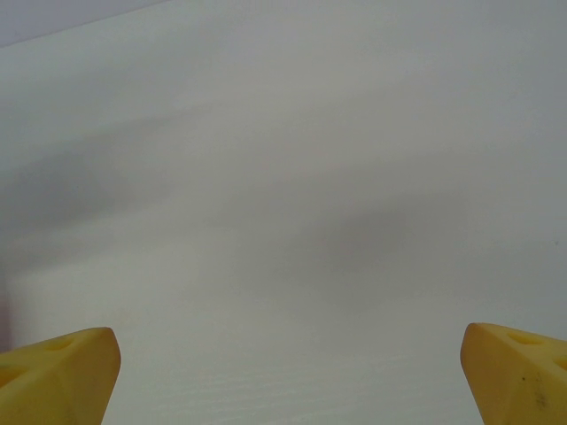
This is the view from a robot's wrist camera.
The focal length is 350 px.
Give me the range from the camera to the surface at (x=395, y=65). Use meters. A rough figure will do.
About 0.33 m from the camera.

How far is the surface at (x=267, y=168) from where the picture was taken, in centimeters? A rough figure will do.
Roughly 30 cm.

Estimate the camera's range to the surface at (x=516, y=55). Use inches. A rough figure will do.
12 in or so.

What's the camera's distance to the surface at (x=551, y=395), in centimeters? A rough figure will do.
I'd estimate 7 cm.

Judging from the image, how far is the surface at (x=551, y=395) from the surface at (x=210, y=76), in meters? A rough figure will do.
They're about 0.37 m apart.

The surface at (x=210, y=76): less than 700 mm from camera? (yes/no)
Yes.

